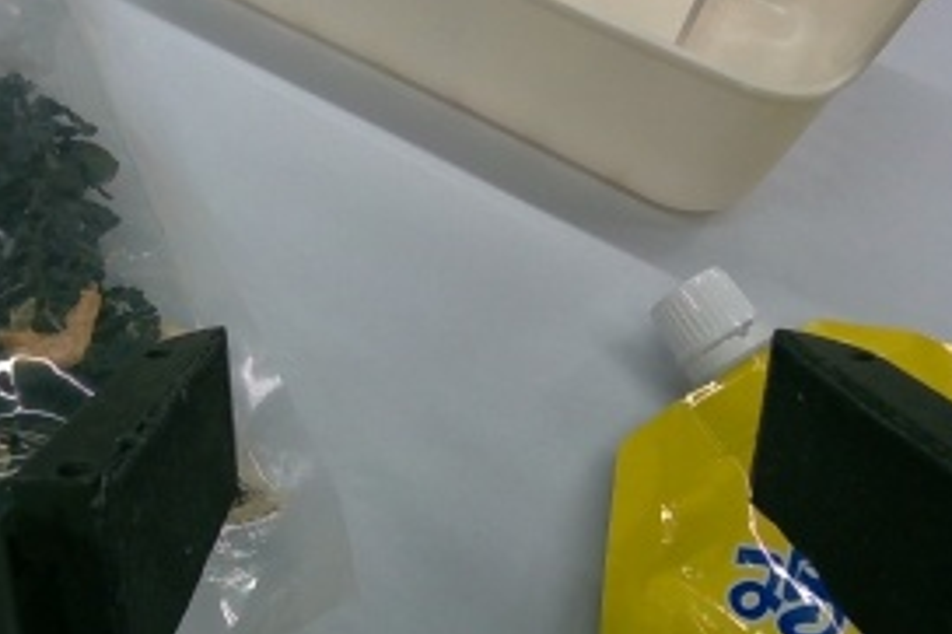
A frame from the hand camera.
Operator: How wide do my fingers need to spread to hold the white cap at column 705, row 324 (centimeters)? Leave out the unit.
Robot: 1.9
